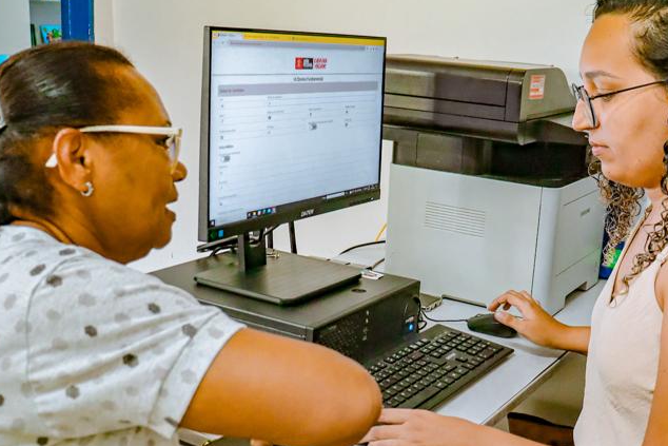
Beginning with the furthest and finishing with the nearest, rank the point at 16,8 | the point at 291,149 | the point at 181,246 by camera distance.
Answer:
the point at 16,8 → the point at 181,246 → the point at 291,149

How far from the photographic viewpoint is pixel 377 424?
3.68 feet

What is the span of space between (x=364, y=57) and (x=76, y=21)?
1.71 m

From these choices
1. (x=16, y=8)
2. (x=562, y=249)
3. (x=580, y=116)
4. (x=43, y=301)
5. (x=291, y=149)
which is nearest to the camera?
(x=43, y=301)

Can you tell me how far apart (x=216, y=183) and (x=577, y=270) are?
95 cm

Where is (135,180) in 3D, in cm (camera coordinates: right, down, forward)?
(-21, -5, 87)

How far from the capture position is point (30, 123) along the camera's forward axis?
2.73ft

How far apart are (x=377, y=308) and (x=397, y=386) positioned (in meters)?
0.19

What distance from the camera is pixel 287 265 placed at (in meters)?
1.57

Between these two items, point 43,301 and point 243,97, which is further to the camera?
point 243,97

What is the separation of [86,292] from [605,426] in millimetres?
784

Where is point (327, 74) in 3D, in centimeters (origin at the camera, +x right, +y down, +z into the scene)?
(-1, -28, 153)

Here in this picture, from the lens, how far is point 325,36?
1.51 metres

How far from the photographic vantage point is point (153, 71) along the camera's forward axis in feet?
9.71

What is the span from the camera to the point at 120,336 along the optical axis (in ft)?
2.39

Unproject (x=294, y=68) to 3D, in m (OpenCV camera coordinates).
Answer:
(-0.07, -0.28, 1.45)

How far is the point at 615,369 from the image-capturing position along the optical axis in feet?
3.52

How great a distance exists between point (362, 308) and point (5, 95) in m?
0.72

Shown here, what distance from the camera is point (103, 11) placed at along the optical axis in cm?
299

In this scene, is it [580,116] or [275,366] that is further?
[580,116]

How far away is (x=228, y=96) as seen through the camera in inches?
52.6

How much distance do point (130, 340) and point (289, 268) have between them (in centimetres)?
82
